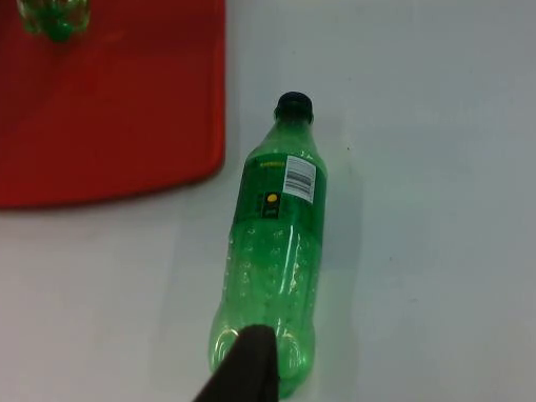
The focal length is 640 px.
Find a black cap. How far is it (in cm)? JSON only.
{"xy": [294, 107], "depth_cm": 50.5}
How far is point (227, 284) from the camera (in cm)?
39.7
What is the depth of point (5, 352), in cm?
42.6
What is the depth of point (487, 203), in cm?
48.9
